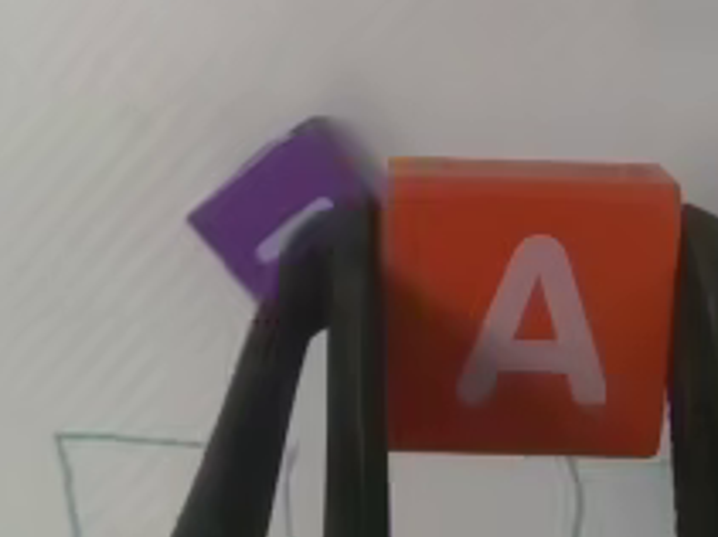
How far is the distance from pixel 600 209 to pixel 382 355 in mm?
27

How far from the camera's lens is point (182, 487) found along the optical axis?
243mm

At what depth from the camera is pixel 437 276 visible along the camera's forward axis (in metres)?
0.113

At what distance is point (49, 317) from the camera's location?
0.238 meters

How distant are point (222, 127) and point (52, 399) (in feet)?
0.233

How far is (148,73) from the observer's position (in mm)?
222

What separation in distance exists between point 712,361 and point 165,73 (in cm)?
15.0

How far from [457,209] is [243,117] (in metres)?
0.117

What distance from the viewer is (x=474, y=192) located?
0.111 m

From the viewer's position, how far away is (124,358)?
0.780ft

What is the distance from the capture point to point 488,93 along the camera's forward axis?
21.4cm

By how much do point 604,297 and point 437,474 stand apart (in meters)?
0.130

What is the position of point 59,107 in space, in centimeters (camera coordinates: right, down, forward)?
(-5.9, -3.2, 22.6)

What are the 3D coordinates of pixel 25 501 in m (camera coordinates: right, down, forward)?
(-0.073, 0.052, 0.249)

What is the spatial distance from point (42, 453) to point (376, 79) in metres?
0.110

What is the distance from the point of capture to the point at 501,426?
0.386 feet

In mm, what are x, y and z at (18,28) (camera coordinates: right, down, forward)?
(-67, -47, 224)

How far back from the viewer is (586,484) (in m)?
0.231
